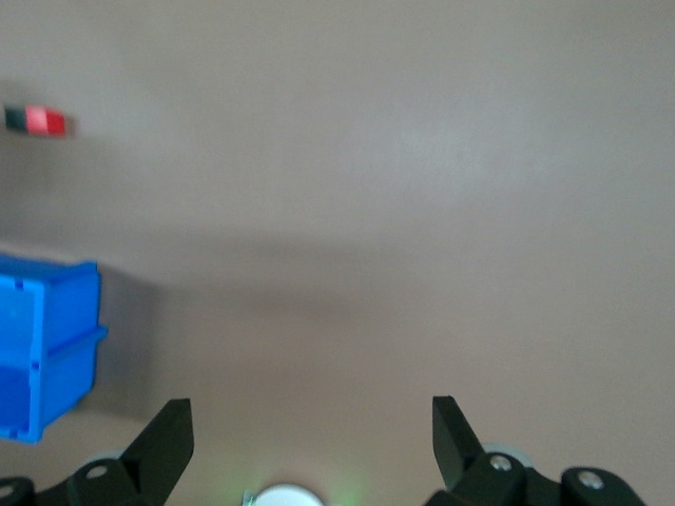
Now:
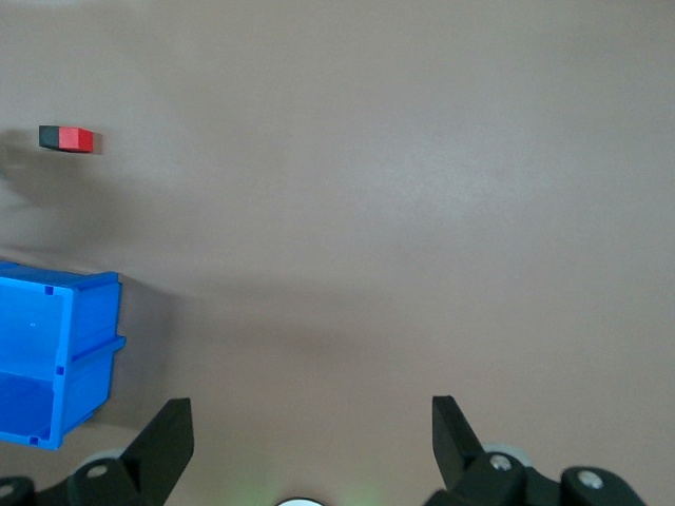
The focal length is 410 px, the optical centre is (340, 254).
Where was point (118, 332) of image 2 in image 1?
[100, 322]
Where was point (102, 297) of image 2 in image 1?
[80, 289]
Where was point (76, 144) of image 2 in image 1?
[45, 127]
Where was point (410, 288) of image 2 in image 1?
[398, 279]
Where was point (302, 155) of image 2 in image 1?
[284, 139]
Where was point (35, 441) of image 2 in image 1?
[14, 434]
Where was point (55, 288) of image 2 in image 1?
[25, 283]
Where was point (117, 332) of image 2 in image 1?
[99, 322]
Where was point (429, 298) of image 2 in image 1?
[418, 290]
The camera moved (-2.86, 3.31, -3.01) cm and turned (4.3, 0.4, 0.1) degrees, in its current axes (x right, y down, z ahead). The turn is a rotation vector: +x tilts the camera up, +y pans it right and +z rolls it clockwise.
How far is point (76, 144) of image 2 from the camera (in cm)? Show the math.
In image 1: (45, 127)
Lens distortion: small
With the camera's turn undone = (45, 127) rotated by (-4.3, -0.4, -0.1) degrees = (46, 160)
Shift in x = 46 − 76 = -30 px
Pixels from centre = 46 − 340 = -294 px
Depth = (focal length × move right − pixels from centre × move ahead) / shift = (410 × (-2.86) − (-294) × (-3.01)) / (-30) = (-1172.6 − 884.94) / (-30) = -2057.54 / (-30) = 68.6 cm
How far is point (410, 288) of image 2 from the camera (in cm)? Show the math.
In image 1: (398, 279)
Lens distortion: small
With the camera's turn undone = (398, 279) rotated by (-4.3, -0.4, -0.1) degrees = (396, 310)
Shift in y = 310 − 288 = 22 px
Pixels from centre = 310 − 254 = 56 px
Depth = (focal length × move down − pixels from centre × move ahead) / shift = (410 × 3.31 − 56 × (-3.01)) / 22 = (1357.1 − (-168.56)) / 22 = 1525.66 / 22 = 69.3 cm
